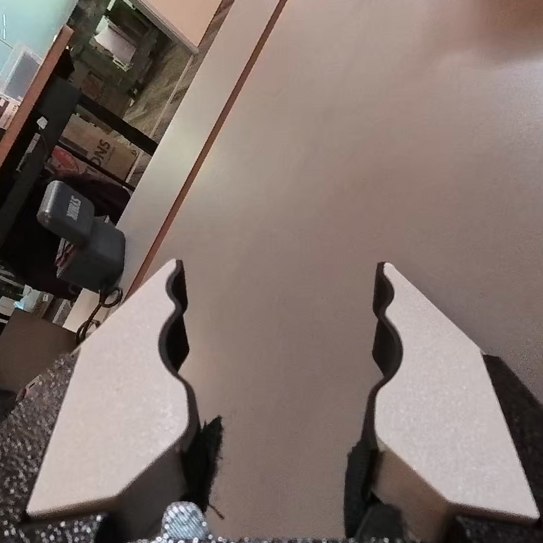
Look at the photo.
nearer the camera? the spot at pixel [107, 70] or the spot at pixel [483, 129]
The spot at pixel [483, 129].
Between the spot at pixel [85, 175] and the spot at pixel [366, 67], what's the distance?
199.4 centimetres.
When you look at this photo, can you tell me which of the two, the spot at pixel [372, 15] or the spot at pixel [85, 175], is positioned farther away from the camera that took it?
The spot at pixel [85, 175].
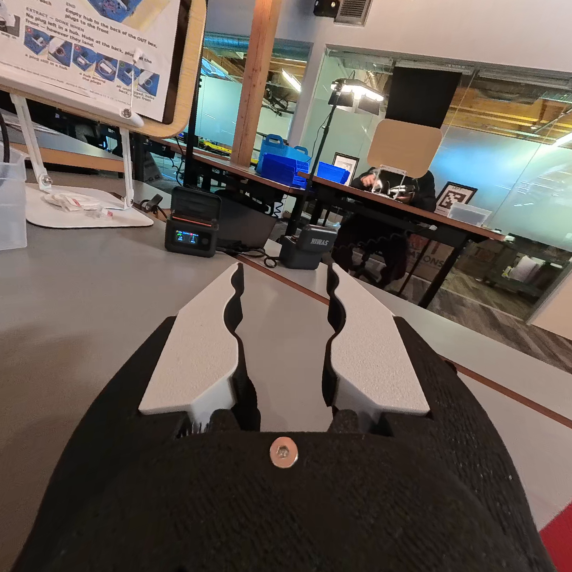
nearer the camera? the spot at pixel [554, 95] or the spot at pixel [33, 477]
The spot at pixel [33, 477].
Between the spot at pixel [142, 374] and the spot at pixel [554, 95], what's the distance?
428.7 centimetres.
When you look at this photo, can you tell me which of the two, the spot at pixel [372, 41] or the spot at pixel [142, 374], is positioned farther away from the camera that took it?
The spot at pixel [372, 41].
